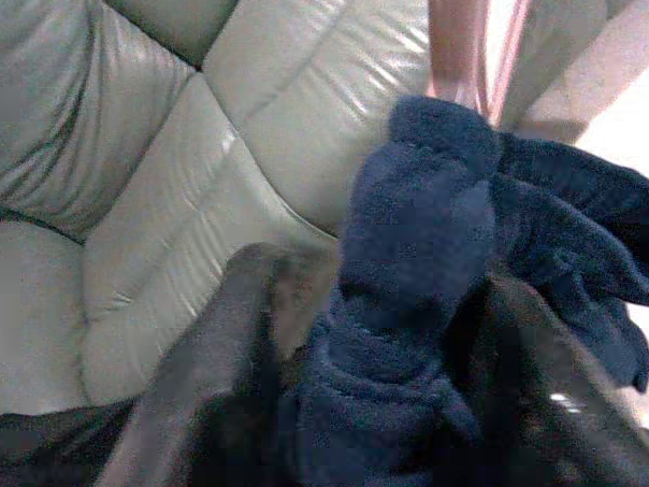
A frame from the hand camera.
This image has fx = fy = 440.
- Which of these two is further from the camera: pixel (x=449, y=223), pixel (x=188, y=53)?
= pixel (x=188, y=53)
- Which of these two is further from the camera: pixel (x=448, y=437), pixel (x=18, y=235)?
= pixel (x=18, y=235)
- Which of these two is further from the camera: pixel (x=290, y=185), pixel (x=70, y=226)?
= pixel (x=70, y=226)
- I'd like the distance from the camera to pixel (x=4, y=157). Answer in mm. Digits only.
= 870
- Checking: how far is pixel (x=188, y=53) from pixel (x=290, y=185) in mm? Digits only.
= 485
